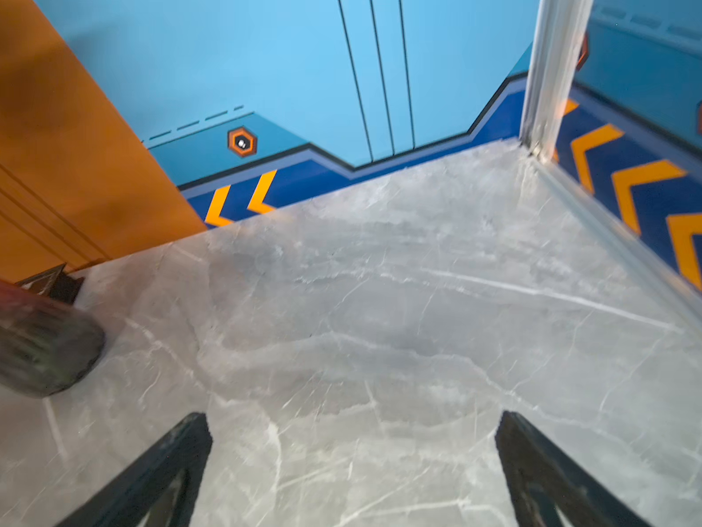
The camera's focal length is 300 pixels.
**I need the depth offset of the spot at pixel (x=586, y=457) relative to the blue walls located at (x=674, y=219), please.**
about -3.6 inches

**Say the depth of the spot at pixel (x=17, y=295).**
about 13.6 inches

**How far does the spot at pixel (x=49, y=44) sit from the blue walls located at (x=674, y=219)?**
about 28.7 inches

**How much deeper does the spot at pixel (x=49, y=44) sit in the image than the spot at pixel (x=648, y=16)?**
about 3.0 inches

